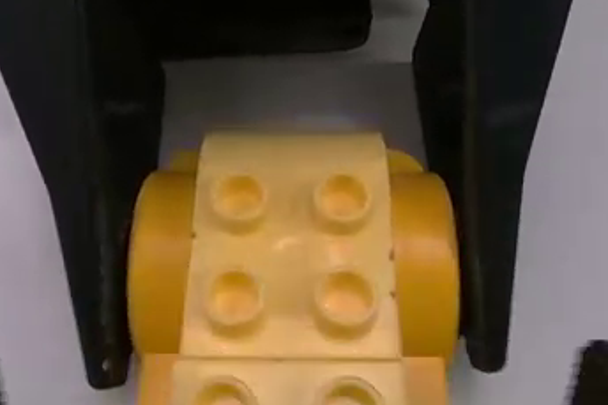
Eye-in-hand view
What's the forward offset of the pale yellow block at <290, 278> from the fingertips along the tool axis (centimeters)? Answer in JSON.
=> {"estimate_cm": 1.3}
